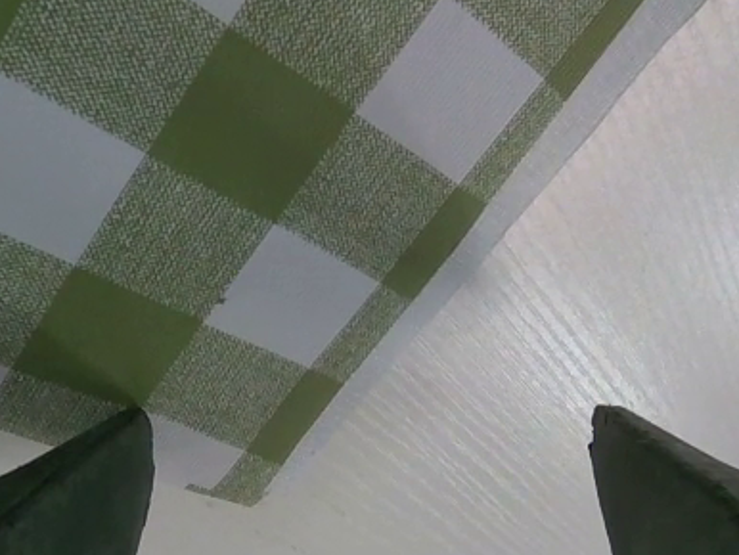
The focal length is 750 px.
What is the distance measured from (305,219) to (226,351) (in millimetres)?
32

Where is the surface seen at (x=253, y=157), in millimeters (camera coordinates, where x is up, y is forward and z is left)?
(20, 127, 19)

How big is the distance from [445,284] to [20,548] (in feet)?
0.299

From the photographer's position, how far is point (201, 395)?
0.150 metres

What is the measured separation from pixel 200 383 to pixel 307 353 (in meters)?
0.022

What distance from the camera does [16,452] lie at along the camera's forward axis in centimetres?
14.5

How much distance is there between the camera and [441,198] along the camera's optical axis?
142 millimetres

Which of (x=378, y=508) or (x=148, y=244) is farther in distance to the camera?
(x=378, y=508)

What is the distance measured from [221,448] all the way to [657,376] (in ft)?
0.360

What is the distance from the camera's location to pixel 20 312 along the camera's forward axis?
0.427 ft

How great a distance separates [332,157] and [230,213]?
20mm

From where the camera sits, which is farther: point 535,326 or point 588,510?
point 588,510

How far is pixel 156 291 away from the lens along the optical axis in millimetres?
135

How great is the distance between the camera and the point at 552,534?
212 millimetres

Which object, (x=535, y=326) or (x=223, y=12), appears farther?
(x=535, y=326)

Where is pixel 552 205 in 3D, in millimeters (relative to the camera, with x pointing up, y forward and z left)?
(14, 150, -37)

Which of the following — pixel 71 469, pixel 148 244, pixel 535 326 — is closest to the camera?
pixel 71 469

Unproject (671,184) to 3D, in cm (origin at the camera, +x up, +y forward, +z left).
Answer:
(1.9, 15.6, -6.3)

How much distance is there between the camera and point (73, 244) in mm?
127

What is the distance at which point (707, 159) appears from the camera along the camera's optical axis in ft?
0.509

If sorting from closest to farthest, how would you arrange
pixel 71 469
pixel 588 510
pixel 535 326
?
pixel 71 469, pixel 535 326, pixel 588 510

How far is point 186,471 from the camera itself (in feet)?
0.524

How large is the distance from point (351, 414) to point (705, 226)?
3.50 inches
